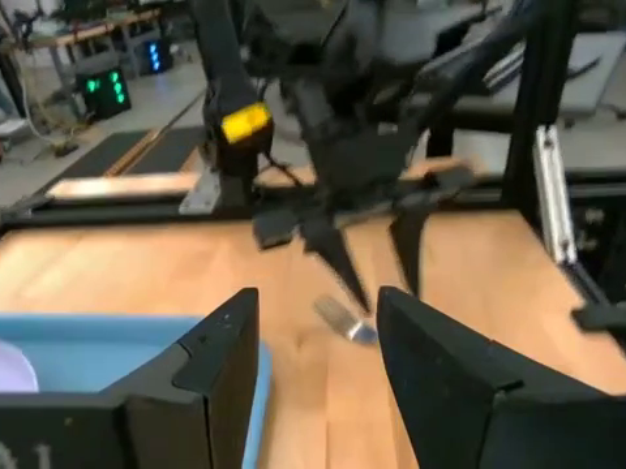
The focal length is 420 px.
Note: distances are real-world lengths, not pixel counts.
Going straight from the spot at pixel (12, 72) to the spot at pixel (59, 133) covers 73.3 cm.
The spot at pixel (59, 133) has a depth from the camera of 384.0 cm.
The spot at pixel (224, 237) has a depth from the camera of 55.0 cm.
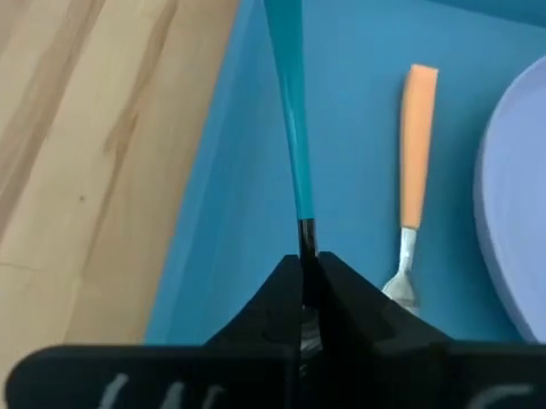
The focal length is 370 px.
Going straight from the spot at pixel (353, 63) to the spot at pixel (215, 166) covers 12.2 cm.
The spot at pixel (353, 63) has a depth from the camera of 24.0 cm.
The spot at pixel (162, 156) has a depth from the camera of 20.5 cm.
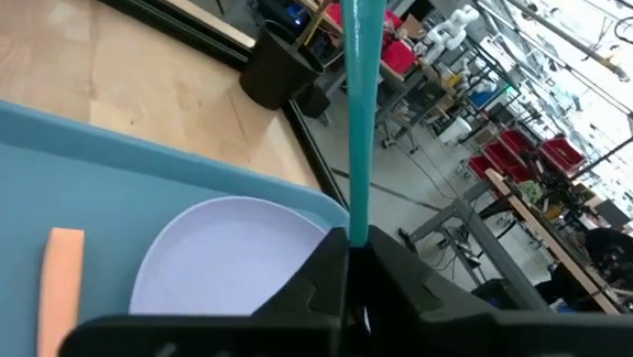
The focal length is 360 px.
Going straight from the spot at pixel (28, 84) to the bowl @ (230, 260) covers 21.1 cm.
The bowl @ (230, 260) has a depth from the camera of 28.6 cm.
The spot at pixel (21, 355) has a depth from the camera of 16.7 cm.
